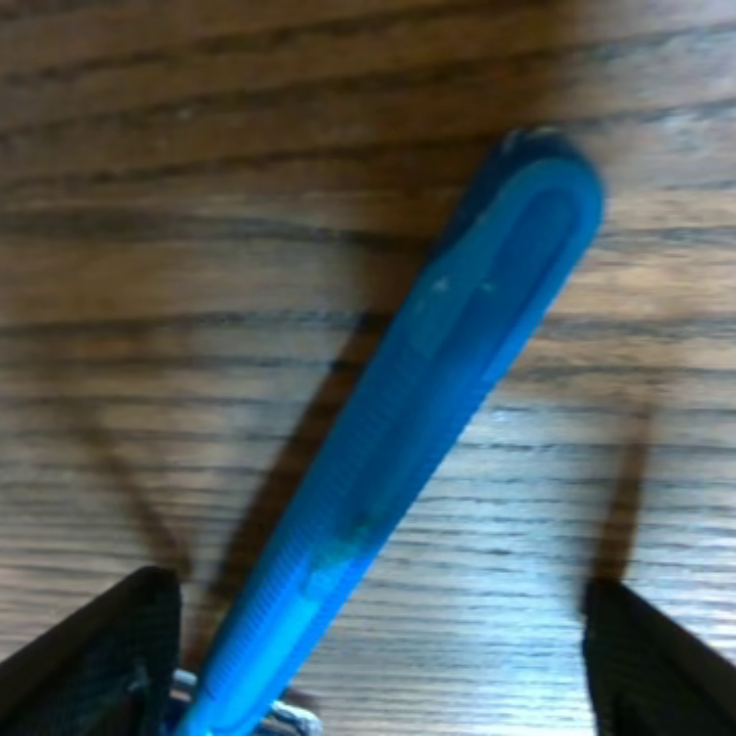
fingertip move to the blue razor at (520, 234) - Right 1 centimeter; up 6 centimeters; back 1 centimeter
